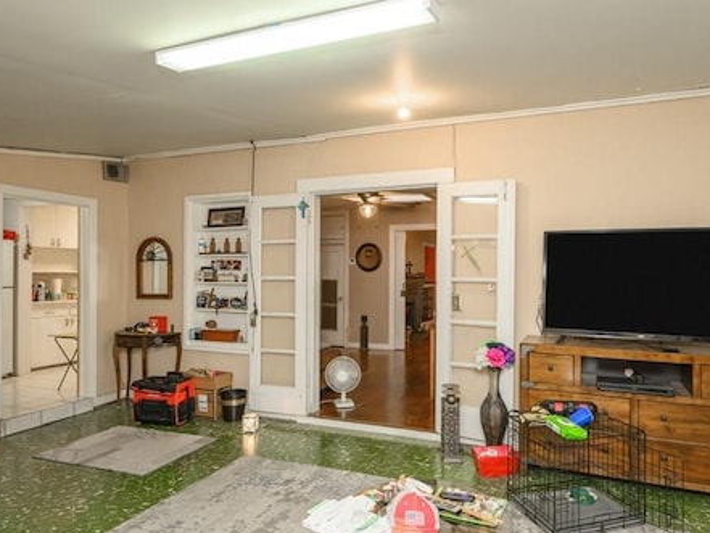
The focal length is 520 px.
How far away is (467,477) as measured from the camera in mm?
3501

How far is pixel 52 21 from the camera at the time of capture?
2677 millimetres

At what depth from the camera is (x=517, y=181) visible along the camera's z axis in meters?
4.10

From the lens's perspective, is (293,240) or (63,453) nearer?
(63,453)

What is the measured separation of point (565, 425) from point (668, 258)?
4.60 ft

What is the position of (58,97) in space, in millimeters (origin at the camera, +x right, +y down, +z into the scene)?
(-1996, -1137, 3756)

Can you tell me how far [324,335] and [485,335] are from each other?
5602mm

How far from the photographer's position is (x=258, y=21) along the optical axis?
8.82ft

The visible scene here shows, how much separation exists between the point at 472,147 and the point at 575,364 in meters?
1.93

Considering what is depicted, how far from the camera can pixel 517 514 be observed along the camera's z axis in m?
2.91

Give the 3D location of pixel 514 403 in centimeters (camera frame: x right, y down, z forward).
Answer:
(126, 108, 399)

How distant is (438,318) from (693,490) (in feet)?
6.99

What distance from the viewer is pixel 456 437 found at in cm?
388

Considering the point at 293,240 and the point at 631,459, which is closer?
the point at 631,459

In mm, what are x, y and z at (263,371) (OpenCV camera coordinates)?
(-895, 1042, 5196)

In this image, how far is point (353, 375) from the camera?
5.10m

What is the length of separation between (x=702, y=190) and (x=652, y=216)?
35cm

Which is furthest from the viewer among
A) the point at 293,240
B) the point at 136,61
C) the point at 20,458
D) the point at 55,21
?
the point at 293,240

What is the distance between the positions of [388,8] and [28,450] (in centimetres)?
422

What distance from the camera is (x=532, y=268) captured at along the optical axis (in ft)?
13.2

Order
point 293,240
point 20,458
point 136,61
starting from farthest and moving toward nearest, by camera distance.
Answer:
point 293,240
point 20,458
point 136,61

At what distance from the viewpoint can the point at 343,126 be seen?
4.59 m
